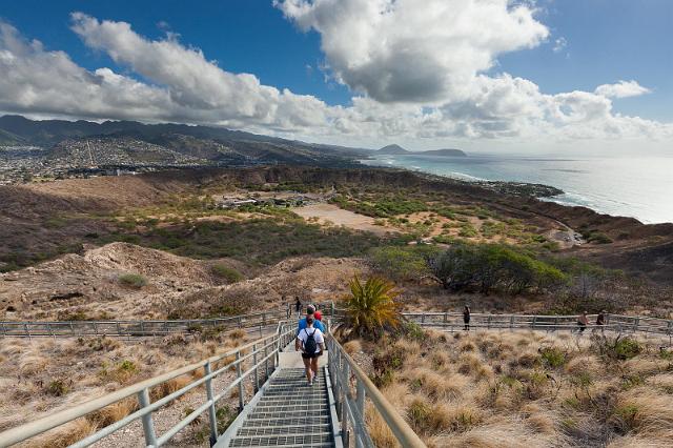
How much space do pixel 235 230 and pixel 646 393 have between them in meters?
47.4

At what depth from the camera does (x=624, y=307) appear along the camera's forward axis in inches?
734

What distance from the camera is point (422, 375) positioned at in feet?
26.2

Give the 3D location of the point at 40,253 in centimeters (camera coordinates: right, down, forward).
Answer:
(-2970, 301, 3447)

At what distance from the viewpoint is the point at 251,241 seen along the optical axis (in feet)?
142

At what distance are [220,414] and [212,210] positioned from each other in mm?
65050

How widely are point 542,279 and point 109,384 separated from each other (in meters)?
21.9

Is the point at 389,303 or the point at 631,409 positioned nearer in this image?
the point at 631,409

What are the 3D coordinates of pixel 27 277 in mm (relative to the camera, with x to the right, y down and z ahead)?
(-21882, 3765, 24359)

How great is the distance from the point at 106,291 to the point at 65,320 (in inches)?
254

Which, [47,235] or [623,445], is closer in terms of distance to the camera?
[623,445]

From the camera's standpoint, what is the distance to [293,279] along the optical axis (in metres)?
23.8

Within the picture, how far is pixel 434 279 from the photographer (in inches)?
931

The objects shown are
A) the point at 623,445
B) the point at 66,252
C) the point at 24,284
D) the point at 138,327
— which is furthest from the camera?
the point at 66,252

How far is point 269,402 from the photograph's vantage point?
20.6ft

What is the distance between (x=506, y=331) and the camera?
14.0 m

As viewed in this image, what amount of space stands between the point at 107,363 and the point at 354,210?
6620 cm

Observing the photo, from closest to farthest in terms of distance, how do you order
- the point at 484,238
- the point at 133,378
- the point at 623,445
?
the point at 623,445, the point at 133,378, the point at 484,238

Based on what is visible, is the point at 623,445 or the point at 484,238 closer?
the point at 623,445

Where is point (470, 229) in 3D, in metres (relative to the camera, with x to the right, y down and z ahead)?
(22.16, 0.96, 56.78)

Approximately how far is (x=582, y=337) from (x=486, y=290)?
8864mm

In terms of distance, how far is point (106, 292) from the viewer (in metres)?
23.8

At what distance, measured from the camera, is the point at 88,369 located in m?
11.1
